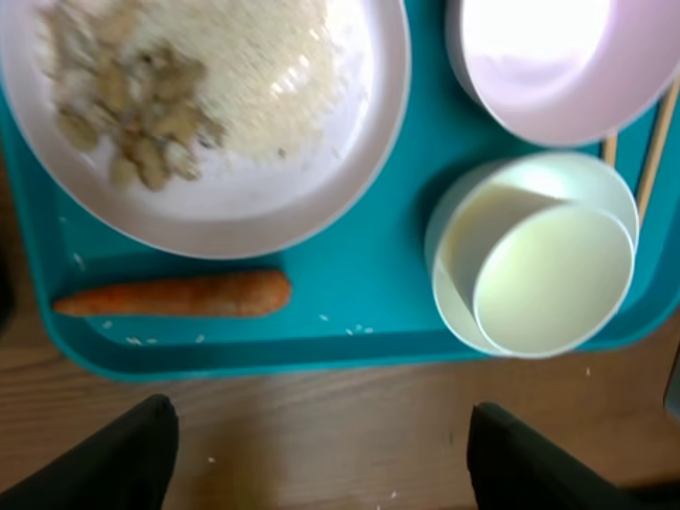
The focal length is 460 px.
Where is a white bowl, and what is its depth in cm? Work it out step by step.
Location: (567, 177)
Endpoints: (531, 156), (531, 356)
Span in the image = 356 − 156 = 200 px
Actual span ≈ 9.8 cm
Depth = focal length × actual span / span in the image = 460 × 9.8 / 200 = 22.5 cm
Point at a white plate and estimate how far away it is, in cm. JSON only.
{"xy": [235, 214], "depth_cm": 25.7}
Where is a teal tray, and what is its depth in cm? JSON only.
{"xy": [356, 271], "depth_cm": 28.7}
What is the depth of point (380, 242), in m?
0.282
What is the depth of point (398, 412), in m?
0.341
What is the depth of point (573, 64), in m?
0.253
